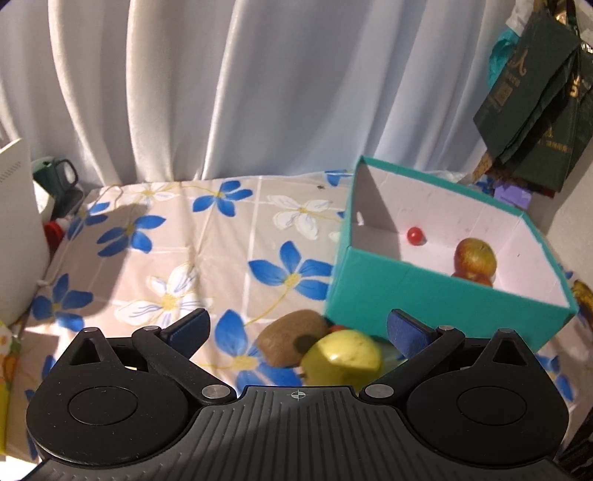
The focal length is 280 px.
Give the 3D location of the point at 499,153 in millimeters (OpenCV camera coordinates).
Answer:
(364, -163, 379)

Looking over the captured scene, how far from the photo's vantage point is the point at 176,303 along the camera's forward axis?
0.270 meters

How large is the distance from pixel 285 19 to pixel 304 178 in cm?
29.4

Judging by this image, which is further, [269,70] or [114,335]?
[269,70]

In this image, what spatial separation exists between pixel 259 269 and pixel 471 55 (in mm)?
616

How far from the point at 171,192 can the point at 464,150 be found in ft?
2.223

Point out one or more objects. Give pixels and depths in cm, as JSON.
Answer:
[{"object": "green apple", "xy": [343, 357], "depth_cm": 19.2}, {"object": "kiwi", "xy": [287, 339], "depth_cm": 22.5}]

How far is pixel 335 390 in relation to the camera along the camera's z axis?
61 millimetres

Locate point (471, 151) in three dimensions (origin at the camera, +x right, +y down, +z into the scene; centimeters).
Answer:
(45.6, -24.3, 58.6)

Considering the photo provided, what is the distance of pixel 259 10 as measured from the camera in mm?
288

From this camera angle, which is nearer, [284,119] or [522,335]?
[522,335]

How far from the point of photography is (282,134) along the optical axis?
1.536 ft

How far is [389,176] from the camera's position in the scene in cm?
36.4

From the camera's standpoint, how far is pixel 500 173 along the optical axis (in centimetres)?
43.7

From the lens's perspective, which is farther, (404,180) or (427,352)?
(404,180)

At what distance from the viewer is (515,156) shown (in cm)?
38.0

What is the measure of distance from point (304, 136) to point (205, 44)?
250 mm

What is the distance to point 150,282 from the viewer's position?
0.940ft
